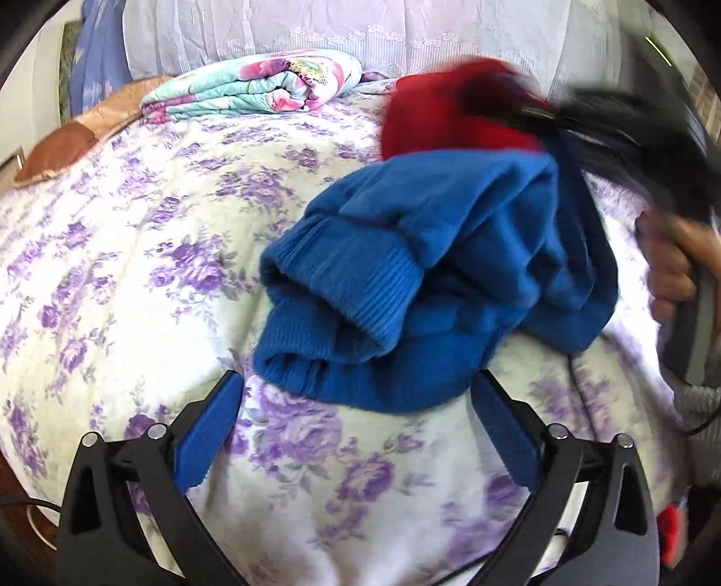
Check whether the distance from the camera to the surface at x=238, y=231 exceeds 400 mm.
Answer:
no
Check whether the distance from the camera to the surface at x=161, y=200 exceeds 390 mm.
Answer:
no
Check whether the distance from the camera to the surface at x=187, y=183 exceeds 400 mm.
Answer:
no
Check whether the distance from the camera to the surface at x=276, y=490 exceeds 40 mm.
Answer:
yes
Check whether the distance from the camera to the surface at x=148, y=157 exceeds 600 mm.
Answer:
no
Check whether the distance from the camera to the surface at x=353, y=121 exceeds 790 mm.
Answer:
no
